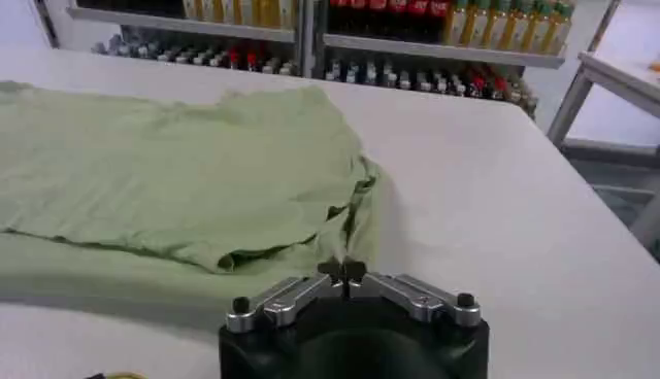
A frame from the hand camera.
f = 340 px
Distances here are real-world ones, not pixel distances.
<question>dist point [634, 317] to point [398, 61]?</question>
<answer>966 millimeters</answer>
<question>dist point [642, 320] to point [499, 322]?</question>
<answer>138 millimeters</answer>
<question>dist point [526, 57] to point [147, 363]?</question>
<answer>1206 millimeters</answer>
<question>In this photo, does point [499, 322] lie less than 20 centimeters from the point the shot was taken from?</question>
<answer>no</answer>
